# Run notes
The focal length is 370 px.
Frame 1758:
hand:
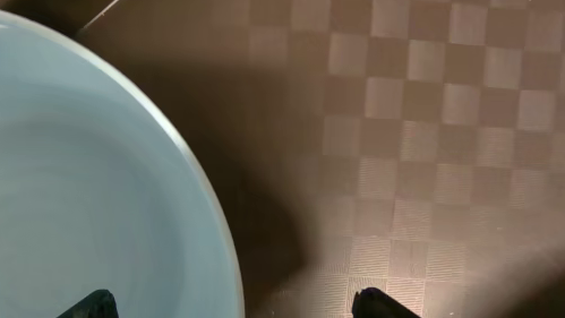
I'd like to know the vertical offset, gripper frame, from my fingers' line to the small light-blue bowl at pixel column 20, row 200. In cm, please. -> Up: 1.6 centimeters
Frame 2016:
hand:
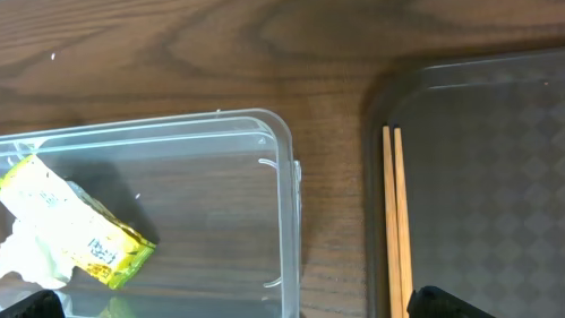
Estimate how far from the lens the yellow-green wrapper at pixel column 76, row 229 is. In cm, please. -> 29.4 centimeters
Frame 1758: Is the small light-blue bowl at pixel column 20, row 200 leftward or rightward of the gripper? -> Left
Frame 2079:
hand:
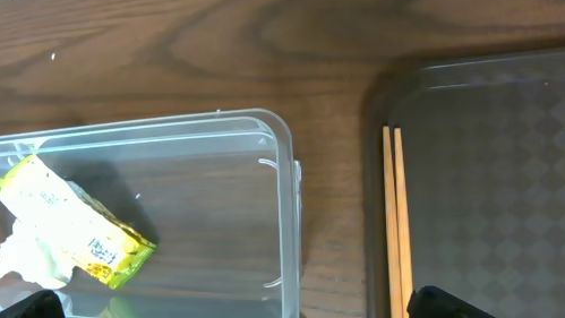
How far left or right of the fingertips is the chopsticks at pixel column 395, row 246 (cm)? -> Right: 11.1 centimeters
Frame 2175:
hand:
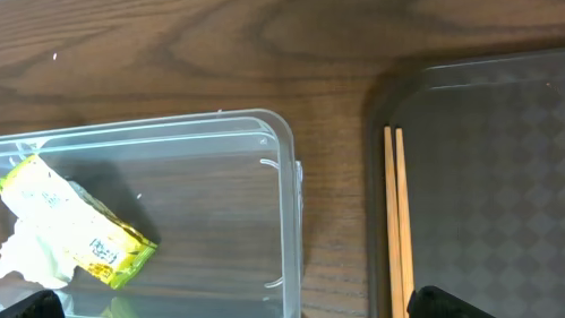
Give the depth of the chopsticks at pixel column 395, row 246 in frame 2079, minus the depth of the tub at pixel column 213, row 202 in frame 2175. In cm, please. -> -4.9 centimeters
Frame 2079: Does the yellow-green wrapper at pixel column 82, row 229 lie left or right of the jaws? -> Left
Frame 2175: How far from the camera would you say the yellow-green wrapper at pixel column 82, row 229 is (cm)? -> 29.5 centimeters
